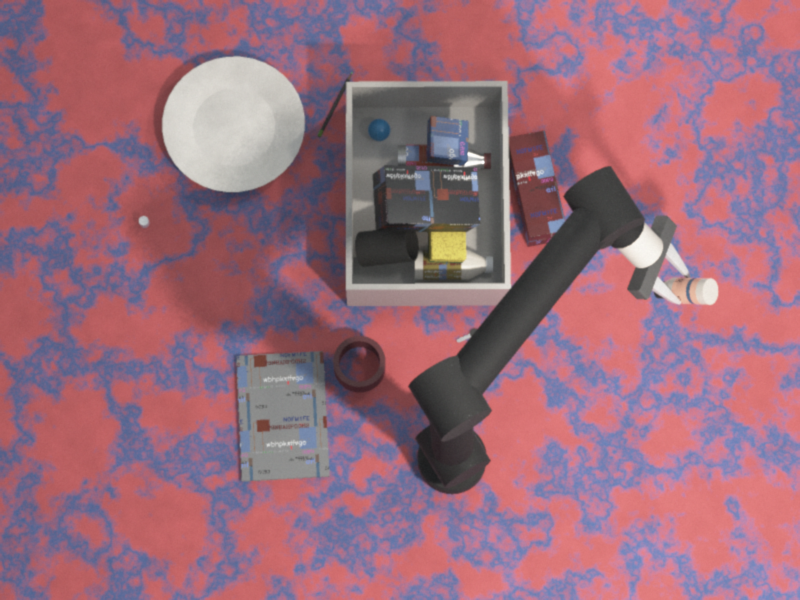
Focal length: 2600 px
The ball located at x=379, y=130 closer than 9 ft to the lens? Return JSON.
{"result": false}
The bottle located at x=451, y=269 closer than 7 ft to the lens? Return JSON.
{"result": false}
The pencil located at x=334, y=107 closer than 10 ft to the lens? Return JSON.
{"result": false}
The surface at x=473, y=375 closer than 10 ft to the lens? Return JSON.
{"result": false}
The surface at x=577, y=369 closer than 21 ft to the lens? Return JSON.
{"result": true}
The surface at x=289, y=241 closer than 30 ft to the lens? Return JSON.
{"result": true}
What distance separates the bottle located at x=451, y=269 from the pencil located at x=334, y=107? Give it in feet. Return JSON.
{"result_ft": 1.3}
